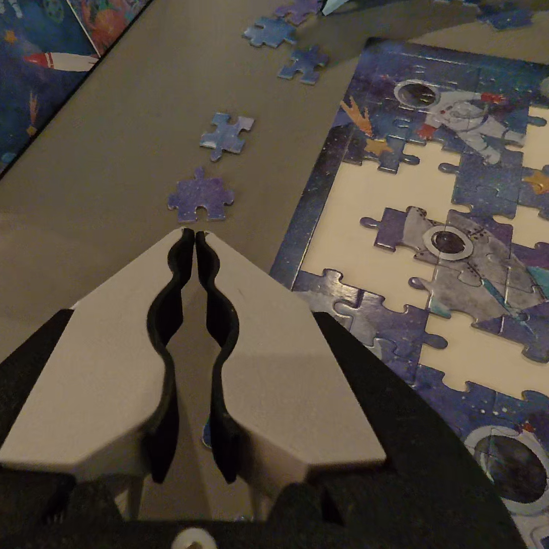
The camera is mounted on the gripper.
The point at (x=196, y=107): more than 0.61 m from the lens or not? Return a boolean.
false
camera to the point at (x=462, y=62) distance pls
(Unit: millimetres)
Maybe 306 mm.
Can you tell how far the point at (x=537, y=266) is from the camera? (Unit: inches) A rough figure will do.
Roughly 9 in.
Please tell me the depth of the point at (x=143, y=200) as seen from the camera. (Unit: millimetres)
Approximately 230 mm.
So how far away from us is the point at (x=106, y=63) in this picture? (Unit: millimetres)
It's 289 mm away.
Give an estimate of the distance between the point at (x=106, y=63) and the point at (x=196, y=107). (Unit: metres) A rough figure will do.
Roughly 0.09 m.
